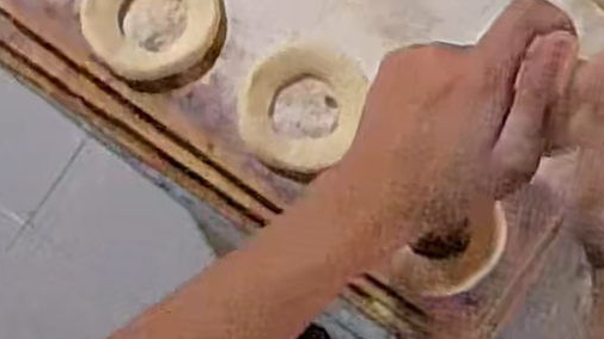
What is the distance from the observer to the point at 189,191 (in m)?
0.567

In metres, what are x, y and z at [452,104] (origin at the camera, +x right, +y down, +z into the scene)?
(0.069, -0.030, 0.401)

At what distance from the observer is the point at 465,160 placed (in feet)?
1.319

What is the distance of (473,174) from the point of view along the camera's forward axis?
1.325 feet

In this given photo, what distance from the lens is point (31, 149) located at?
156.3 centimetres

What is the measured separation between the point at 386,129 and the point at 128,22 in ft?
0.667

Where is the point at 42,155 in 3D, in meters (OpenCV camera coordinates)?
(-0.462, -0.026, 1.554)

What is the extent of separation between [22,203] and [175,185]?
105.5 cm

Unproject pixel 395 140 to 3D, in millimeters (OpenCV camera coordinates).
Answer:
(44, -14, 416)

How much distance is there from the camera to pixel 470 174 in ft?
1.325

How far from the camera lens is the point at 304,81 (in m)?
0.542

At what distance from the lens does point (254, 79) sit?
530mm

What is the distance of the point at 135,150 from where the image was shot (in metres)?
0.572

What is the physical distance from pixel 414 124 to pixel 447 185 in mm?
32

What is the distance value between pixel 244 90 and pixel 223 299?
146 millimetres

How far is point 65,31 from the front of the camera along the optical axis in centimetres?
55.3
